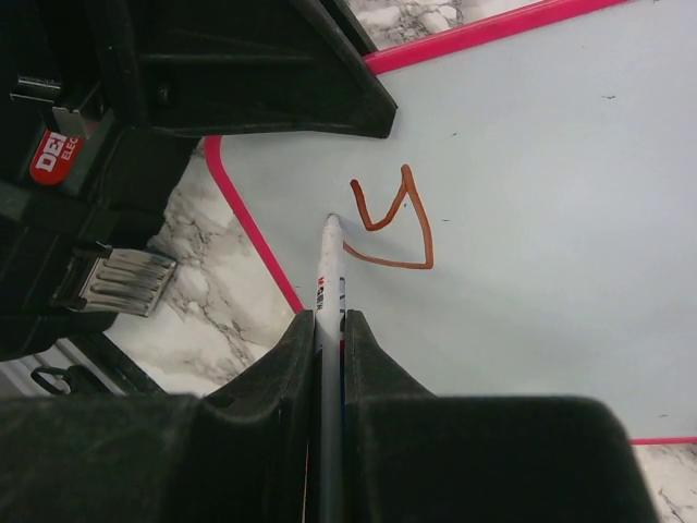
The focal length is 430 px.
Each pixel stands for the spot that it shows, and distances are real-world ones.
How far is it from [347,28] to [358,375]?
106 mm

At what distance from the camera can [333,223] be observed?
17.4 centimetres

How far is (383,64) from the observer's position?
0.453 ft

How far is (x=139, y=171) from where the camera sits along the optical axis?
36.9cm

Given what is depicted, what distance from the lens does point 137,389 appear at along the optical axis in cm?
44.8

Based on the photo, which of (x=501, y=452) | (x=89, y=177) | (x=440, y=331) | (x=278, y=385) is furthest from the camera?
(x=89, y=177)

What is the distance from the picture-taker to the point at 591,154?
0.148 metres

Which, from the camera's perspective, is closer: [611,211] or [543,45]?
[543,45]

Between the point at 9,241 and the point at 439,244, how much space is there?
1.017 feet

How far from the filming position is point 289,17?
4.71 inches

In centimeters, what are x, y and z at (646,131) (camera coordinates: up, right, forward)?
(4.4, 9.9, 14.1)

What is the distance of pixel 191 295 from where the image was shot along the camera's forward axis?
42.5 centimetres

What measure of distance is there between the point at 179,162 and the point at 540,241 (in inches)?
14.21

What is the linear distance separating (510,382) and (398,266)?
11.9 cm

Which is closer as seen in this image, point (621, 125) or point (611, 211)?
point (621, 125)

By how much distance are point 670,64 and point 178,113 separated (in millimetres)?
151

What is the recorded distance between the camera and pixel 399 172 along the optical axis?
6.53 inches

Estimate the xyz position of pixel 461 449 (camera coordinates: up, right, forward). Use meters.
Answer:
(-0.017, 0.010, 0.038)

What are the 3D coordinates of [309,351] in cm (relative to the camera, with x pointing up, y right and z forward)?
(-2.3, -1.1, 11.4)

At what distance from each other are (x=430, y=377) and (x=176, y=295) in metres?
0.283

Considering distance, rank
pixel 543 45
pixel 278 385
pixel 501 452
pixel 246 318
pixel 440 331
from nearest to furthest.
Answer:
pixel 501 452 → pixel 278 385 → pixel 543 45 → pixel 440 331 → pixel 246 318

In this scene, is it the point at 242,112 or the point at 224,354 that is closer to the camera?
the point at 242,112

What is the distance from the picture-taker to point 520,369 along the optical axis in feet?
0.806
